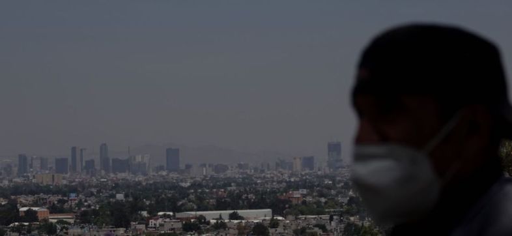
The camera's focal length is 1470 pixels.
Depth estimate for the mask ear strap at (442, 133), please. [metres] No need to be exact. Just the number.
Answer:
1.8
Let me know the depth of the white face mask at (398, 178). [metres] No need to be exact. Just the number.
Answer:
1.8
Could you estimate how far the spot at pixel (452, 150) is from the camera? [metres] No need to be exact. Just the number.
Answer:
1.9
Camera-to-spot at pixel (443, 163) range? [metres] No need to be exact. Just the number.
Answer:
1.9
